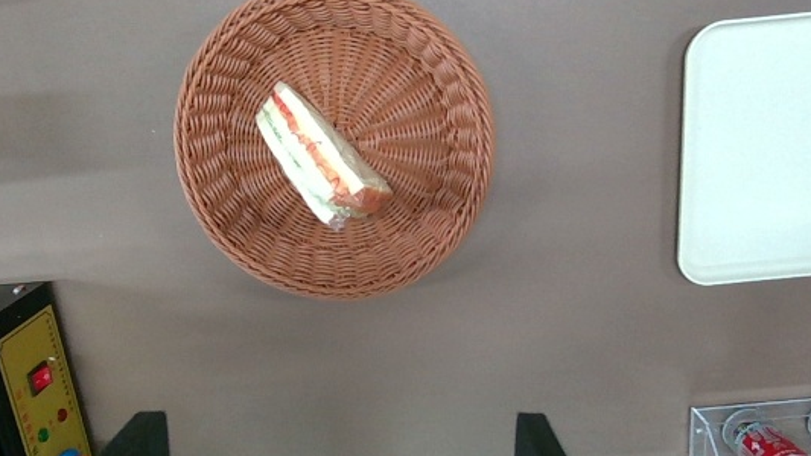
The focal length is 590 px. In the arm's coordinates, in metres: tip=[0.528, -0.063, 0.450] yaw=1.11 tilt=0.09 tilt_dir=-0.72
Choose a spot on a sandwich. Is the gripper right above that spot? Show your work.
Sandwich: pixel (321, 158)
Spot straight below the gripper: (384, 184)
Gap right in the picture ≈ -0.051 m
Gap up in the picture ≈ 0.028 m
Picture right, in the arm's axes = (cos(yaw), sin(yaw)) = (cos(1.11), sin(1.11)) = (0.445, 0.896)
Picture up, in the arm's axes = (-sin(yaw), cos(yaw)) = (-0.896, 0.445)
Move = gap right × picture right + gap up × picture up = -0.051 × (0.445, 0.896) + 0.028 × (-0.896, 0.445) = (-0.048, -0.033) m
Goal = tip + move = (0.528, -0.063) + (-0.048, -0.033) = (0.480, -0.096) m
Length of the move = √((-0.048)² + (-0.033)²) = 0.058 m
Lined up (within 0.02 m)? 0.058 ≥ 0.02, so no
